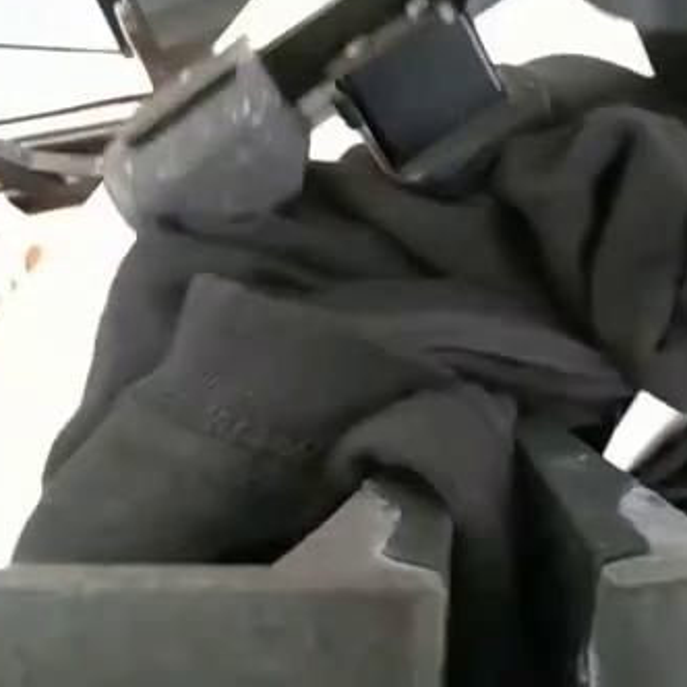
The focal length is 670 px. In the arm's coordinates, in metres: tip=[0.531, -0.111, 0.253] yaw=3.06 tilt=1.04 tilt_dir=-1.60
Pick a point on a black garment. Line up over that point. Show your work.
Black garment: at (462, 429)
Spot straight below the gripper: (473, 431)
Gap right in the picture ≈ -0.001 m
Gap up in the picture ≈ -0.012 m
Picture right, in the arm's axes = (cos(yaw), sin(yaw)) = (cos(3.06), sin(3.06)) = (-0.997, 0.082)
Picture up, in the arm's axes = (-sin(yaw), cos(yaw)) = (-0.082, -0.997)
Move = gap right · picture right + gap up · picture up = -0.001 · (-0.997, 0.082) + (-0.012) · (-0.082, -0.997) = (0.002, 0.012) m
New position = tip + move = (0.531, -0.111) + (0.002, 0.012) = (0.533, -0.099) m
Distance to move = √(0.002² + 0.012²) = 0.012 m
Lined up before moving (within 0.02 m)? 0.012 < 0.02, so yes
